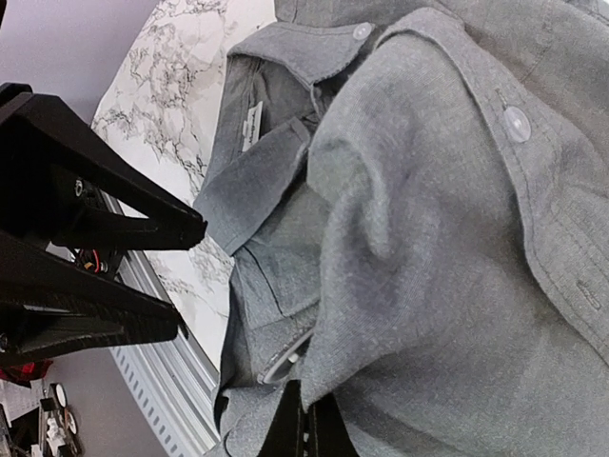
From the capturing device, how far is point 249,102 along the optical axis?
222 mm

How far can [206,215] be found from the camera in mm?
208

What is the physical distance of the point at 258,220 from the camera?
0.182 metres

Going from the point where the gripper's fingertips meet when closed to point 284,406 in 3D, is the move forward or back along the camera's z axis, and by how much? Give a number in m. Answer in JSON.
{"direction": "back", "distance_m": 0.017}

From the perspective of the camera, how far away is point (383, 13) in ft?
0.519

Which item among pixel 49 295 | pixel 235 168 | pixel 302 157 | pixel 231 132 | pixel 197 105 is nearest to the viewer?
pixel 49 295

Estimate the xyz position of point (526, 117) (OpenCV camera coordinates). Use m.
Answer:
(0.077, -0.036, 0.088)

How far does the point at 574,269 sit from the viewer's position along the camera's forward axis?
0.099 m

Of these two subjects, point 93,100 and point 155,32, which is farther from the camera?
point 93,100

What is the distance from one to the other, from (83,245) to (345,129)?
0.388ft

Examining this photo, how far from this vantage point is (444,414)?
3.87 inches

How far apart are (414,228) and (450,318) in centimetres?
3.5

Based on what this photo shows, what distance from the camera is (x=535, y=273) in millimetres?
104

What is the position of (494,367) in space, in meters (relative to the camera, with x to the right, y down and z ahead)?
(0.075, 0.053, 0.101)

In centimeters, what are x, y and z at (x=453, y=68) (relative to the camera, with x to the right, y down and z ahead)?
(4.8, -4.9, 8.5)

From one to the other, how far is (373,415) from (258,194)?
0.128 m

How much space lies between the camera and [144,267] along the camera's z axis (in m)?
0.283

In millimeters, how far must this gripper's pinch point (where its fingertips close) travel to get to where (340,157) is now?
73

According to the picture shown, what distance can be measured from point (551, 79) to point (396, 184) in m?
0.115

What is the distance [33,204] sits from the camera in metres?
0.107

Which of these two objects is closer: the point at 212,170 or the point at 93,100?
the point at 212,170

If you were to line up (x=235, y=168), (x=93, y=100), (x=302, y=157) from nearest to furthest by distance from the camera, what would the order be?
(x=302, y=157) → (x=235, y=168) → (x=93, y=100)

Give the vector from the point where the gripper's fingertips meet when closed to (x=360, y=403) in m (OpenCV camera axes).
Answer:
(0.020, 0.006, 0.003)

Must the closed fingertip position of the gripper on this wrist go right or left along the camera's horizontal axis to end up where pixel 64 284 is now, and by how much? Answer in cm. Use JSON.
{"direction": "left", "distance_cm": 6.2}

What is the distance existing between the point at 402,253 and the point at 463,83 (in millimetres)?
56

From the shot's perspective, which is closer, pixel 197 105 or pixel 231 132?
pixel 231 132

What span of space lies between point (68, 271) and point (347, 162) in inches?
3.27
